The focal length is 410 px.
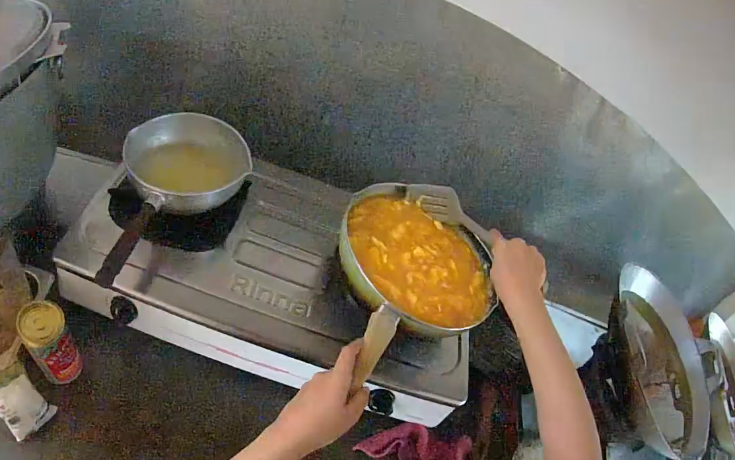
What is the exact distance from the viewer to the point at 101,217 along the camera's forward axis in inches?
21.80

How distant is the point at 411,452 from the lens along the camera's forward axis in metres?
0.609

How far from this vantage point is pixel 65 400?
422 millimetres

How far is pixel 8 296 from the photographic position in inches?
14.98

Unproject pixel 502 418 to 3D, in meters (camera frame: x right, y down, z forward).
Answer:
(0.278, 0.348, 0.695)

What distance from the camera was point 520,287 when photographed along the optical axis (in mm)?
507

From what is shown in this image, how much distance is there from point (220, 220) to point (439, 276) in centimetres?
36.2

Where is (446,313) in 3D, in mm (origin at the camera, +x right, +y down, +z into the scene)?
(122, 122, 597)

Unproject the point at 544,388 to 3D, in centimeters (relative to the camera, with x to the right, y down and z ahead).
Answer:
(21.2, 17.1, 41.0)

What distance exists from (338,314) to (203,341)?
0.212 meters

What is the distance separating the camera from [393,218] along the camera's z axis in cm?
69.7

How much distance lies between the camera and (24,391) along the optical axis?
0.357 meters

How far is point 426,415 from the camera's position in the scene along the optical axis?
2.093 ft

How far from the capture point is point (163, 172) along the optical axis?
24.00 inches
